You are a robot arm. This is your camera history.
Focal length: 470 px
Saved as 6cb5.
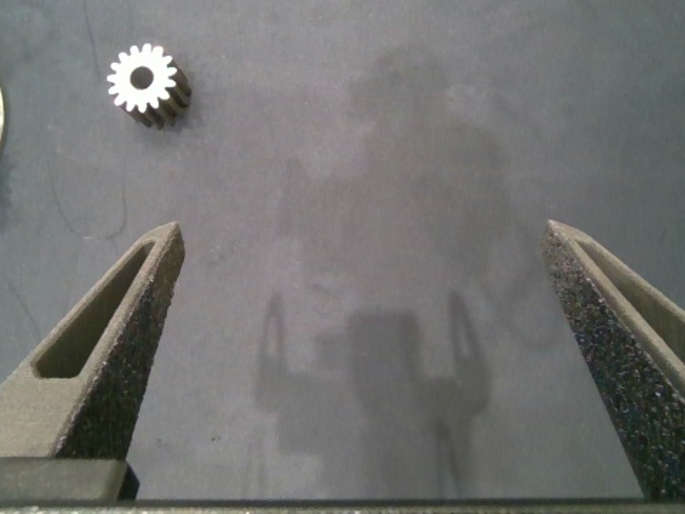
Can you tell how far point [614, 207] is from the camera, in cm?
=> ~28 cm
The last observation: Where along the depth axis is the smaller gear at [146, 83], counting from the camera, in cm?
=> ~27 cm
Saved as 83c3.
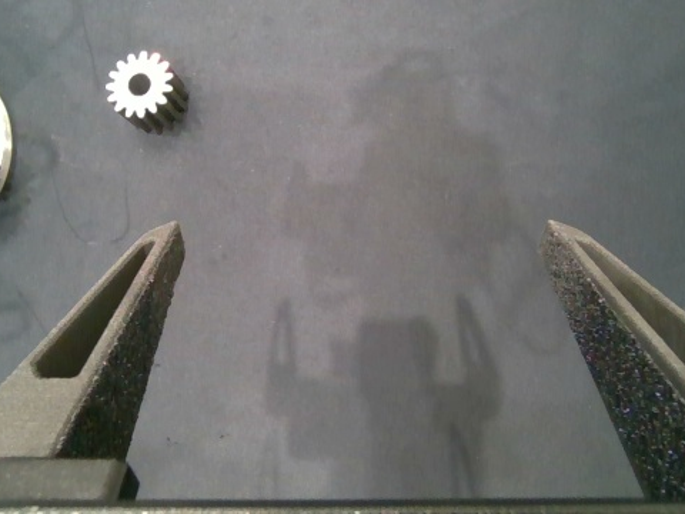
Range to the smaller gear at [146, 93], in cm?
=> ~28 cm
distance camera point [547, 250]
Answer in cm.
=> ~13 cm
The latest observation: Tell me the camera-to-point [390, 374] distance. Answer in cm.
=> ~27 cm
